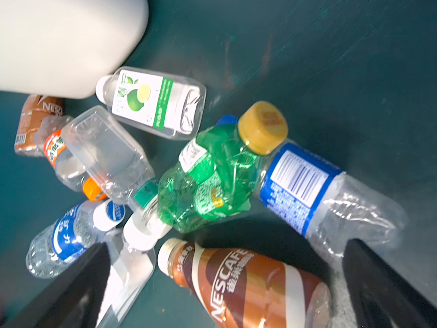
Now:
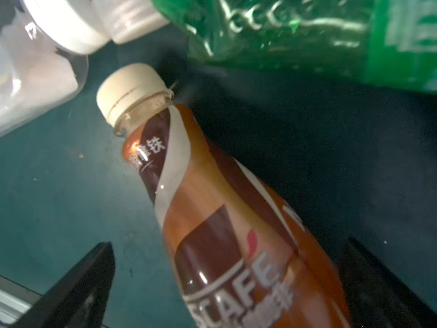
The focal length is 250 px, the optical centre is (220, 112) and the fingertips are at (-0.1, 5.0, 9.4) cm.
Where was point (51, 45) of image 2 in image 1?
[138, 251]
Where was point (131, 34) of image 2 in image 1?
[163, 233]
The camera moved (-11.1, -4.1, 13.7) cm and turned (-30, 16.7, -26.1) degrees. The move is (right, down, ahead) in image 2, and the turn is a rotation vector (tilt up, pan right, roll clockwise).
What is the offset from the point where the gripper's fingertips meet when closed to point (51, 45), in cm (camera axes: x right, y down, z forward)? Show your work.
In image 1: (138, 251)
Lens distortion: small, but non-square pixels can throw off triangulation
Estimated depth ≈ 11.9 cm
Right of the camera ≈ -8.1 cm
Down from the camera ≈ -3.0 cm
From the fingertips = (right, down, depth) − fingertips = (-8.1, -3.0, 11.9) − (-0.1, 5.0, 9.4) = (-8.0, -8.0, 2.5) cm
Between the fingers? no
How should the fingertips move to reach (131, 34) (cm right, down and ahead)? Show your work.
In image 1: (163, 233)
Lens distortion: small, but non-square pixels can throw off triangulation
Estimated depth ≈ 10.5 cm
Right of the camera ≈ -3.7 cm
Down from the camera ≈ -3.1 cm
From the fingertips = (right, down, depth) − fingertips = (-3.7, -3.1, 10.5) − (-0.1, 5.0, 9.4) = (-3.6, -8.1, 1.1) cm
Between the fingers? no
